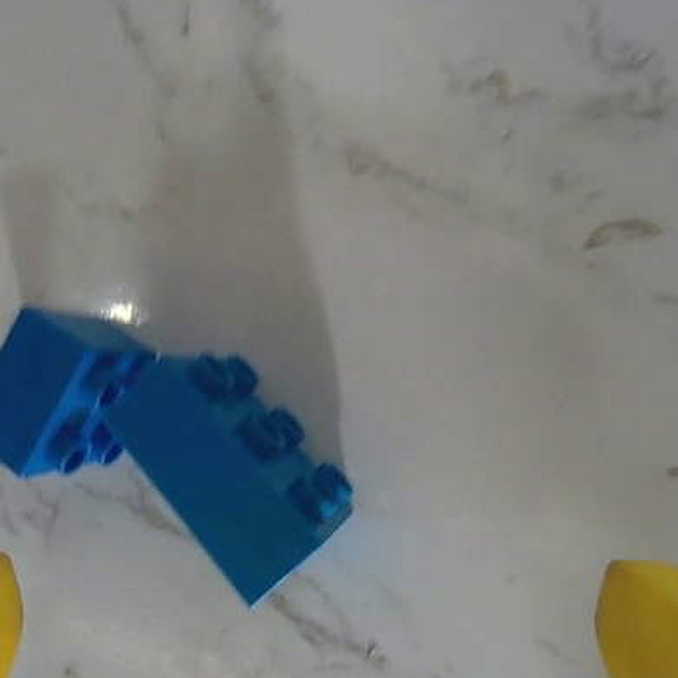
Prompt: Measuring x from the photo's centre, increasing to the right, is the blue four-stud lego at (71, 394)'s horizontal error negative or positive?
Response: negative

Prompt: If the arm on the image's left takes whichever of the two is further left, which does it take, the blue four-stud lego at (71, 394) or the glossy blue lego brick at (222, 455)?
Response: the blue four-stud lego

